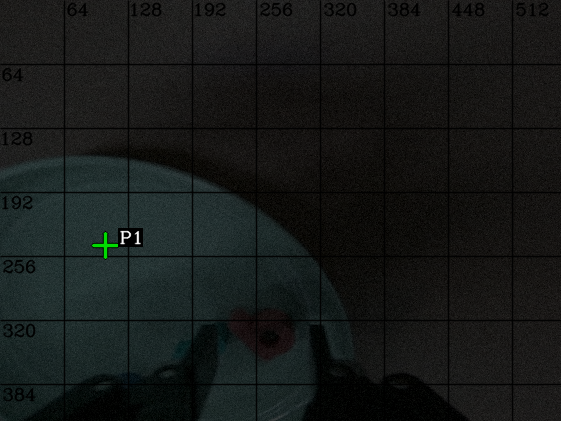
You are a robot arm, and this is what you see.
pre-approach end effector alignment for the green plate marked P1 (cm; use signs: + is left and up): (+7.2, +4.8)
